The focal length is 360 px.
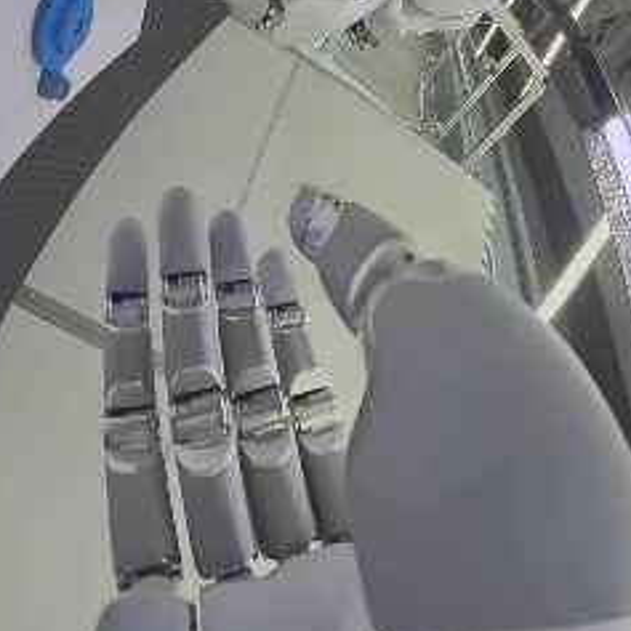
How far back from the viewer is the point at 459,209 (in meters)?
1.437

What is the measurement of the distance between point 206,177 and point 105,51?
0.946m

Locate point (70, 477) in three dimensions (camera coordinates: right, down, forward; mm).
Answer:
(-890, 443, 1103)

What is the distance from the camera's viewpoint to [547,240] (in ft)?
8.133

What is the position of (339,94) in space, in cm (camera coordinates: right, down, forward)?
(7.3, -67.7, 129.1)

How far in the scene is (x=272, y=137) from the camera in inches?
49.24

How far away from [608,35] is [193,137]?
368.8cm

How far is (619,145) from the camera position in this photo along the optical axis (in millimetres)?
489

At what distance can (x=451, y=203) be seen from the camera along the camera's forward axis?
1.427m

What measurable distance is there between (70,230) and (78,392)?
17.31 inches

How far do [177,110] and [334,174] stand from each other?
1.980 ft

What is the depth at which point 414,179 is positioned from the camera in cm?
138.2

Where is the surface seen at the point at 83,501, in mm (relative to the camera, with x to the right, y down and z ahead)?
(-852, 515, 1114)

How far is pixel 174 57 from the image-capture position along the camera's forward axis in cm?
49.9

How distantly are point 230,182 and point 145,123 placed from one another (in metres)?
0.360

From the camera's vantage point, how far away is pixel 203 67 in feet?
3.903

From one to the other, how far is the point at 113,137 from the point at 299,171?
2.971 ft

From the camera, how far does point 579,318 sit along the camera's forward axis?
2.162m
